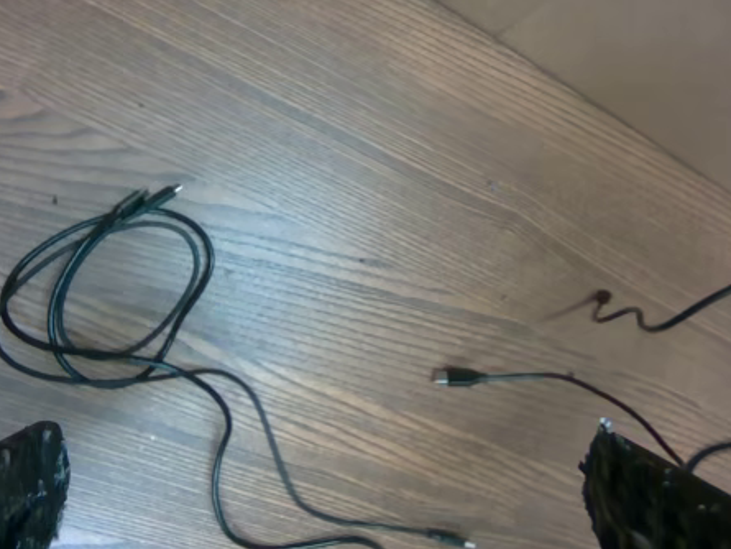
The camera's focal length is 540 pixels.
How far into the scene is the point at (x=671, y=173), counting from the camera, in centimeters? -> That's 63.3 cm.
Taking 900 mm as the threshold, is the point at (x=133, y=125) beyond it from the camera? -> No.
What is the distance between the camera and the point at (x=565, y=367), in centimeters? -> Approximately 57.1 cm.
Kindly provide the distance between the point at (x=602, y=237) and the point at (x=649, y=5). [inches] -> Roughly 9.2 in.
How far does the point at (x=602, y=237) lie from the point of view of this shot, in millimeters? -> Estimated at 591 mm.
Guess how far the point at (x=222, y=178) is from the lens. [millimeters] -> The camera is 431 mm from the point at (x=222, y=178).
